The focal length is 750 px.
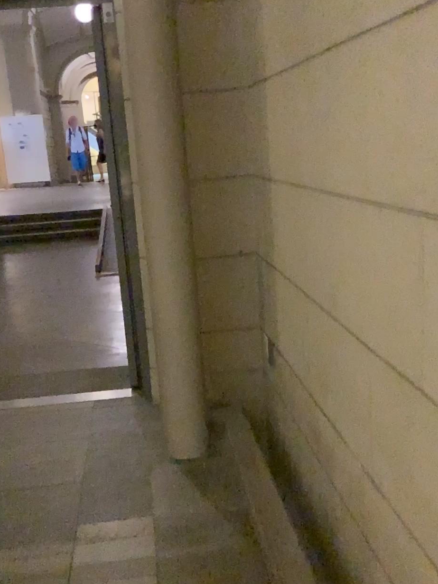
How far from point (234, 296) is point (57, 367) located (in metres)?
1.51

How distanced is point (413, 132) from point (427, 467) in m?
0.74

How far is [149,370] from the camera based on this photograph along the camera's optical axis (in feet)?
11.5

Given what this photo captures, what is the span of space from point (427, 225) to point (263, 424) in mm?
2514

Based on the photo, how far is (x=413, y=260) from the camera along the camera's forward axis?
1.69 m

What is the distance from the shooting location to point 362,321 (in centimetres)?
211

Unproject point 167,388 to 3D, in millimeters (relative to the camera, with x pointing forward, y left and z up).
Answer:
(3352, 232, -434)

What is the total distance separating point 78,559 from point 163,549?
31cm

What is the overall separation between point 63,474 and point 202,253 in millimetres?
1308

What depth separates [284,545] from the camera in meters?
2.57

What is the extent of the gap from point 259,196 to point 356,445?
61.6 inches

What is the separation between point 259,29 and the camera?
3145 mm

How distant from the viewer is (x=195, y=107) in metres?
3.79

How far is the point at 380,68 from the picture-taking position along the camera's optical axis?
69.6 inches

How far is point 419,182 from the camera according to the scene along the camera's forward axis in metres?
1.60

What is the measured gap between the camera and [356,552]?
2.41m

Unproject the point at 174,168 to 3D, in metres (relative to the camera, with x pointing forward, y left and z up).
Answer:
(3.19, 0.19, 0.52)

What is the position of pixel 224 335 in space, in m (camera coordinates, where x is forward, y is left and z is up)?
(3.97, -0.03, -0.23)
